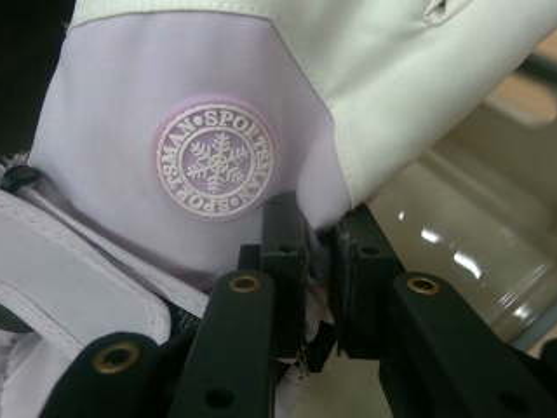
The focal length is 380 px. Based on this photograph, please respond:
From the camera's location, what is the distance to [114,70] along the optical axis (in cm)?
8.3

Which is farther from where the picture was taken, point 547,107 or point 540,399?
point 547,107

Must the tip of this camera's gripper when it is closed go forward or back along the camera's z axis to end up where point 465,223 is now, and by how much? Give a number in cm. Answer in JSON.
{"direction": "forward", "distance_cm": 11.4}

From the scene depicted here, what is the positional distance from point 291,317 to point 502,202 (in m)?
0.198

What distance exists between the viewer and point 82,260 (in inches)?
3.28

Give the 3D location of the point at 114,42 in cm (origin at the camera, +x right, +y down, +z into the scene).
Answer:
(-3.6, -3.7, 8.2)

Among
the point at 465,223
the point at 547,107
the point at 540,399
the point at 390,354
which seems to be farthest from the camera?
the point at 465,223

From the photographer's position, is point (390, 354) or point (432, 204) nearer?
point (390, 354)

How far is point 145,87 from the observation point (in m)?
0.083

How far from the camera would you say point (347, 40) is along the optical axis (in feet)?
0.270

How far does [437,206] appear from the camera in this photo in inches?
9.30

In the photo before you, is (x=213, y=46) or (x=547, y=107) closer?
(x=213, y=46)

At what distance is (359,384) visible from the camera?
7.90 inches

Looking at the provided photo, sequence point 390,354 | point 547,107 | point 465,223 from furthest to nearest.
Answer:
1. point 465,223
2. point 547,107
3. point 390,354

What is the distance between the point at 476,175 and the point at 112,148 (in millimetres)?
220

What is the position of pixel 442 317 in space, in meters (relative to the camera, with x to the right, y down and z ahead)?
(0.027, 0.018, 0.062)

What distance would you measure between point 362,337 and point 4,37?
107.0cm

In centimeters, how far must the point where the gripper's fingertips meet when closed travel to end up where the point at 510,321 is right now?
15.1

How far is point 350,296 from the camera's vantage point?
80 mm

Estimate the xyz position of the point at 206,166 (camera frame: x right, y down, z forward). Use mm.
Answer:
(-17, -10, 86)

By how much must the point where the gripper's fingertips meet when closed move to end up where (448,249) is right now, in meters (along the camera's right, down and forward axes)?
(0.092, 0.016, 0.110)

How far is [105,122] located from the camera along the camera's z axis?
0.284ft

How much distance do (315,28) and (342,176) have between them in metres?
0.033

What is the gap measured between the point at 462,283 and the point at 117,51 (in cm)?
20.4

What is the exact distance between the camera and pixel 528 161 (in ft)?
0.676

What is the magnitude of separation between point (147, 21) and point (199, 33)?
0.012m

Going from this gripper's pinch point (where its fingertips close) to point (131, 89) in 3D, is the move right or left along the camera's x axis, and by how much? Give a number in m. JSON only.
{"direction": "left", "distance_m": 0.040}
